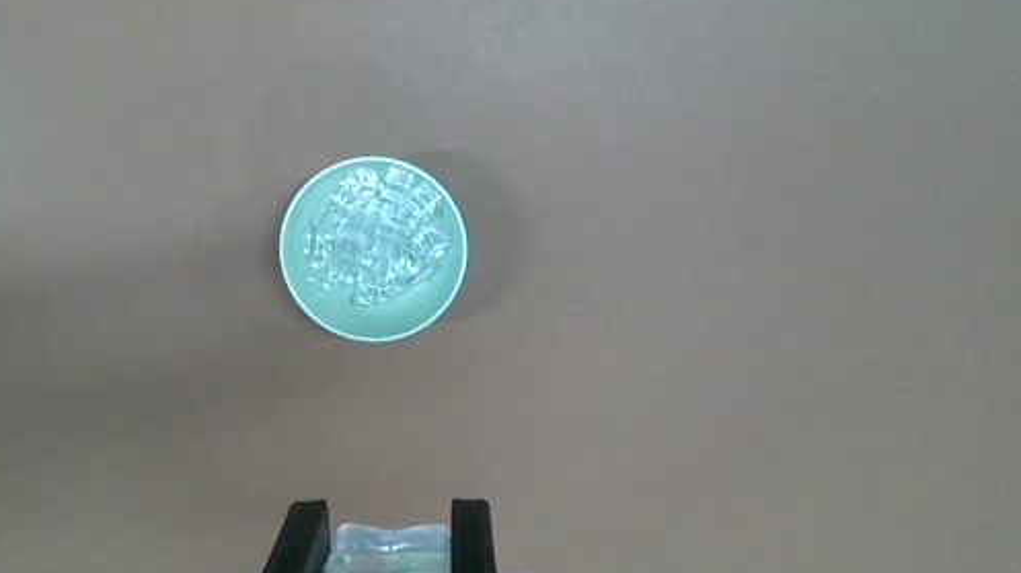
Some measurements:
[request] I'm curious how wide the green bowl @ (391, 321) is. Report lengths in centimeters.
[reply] 13.6 cm
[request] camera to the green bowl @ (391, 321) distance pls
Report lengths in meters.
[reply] 0.587 m
